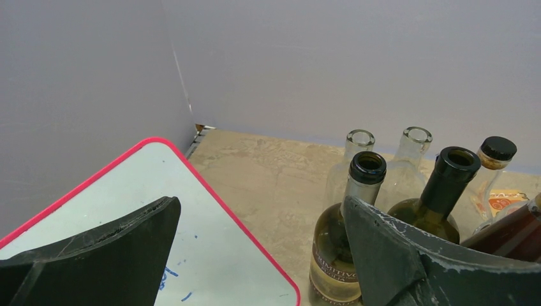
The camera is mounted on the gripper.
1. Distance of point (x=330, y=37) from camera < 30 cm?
No
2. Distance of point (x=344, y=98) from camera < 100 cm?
Yes
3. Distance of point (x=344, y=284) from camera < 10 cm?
No
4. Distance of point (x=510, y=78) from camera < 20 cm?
No
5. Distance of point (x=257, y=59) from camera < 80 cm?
Yes
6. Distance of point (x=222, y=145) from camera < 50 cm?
No
